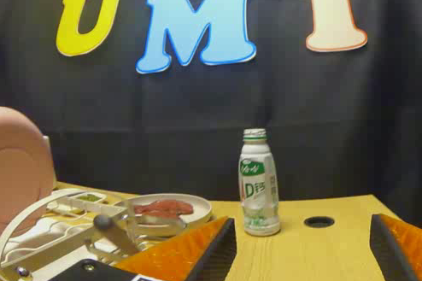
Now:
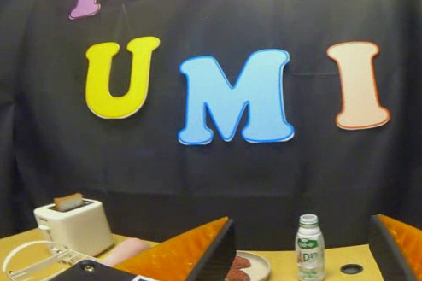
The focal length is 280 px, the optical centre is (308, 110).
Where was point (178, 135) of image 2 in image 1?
[137, 64]
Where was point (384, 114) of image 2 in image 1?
[361, 36]
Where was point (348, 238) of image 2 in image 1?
[320, 188]
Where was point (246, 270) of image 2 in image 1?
[186, 216]
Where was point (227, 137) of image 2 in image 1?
[185, 61]
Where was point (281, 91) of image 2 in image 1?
[245, 11]
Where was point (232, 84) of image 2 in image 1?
[196, 8]
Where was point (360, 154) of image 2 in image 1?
[334, 78]
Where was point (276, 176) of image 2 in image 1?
[235, 104]
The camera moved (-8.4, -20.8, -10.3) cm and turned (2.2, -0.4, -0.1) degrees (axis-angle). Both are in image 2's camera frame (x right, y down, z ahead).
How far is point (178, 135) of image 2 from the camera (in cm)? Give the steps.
Same point in image 1: (137, 64)
Lens distortion: too large to triangulate
Estimated depth ≈ 79.2 cm
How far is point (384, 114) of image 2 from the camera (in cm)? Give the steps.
Same point in image 1: (361, 36)
Lens distortion: too large to triangulate
Estimated depth ≈ 83.0 cm
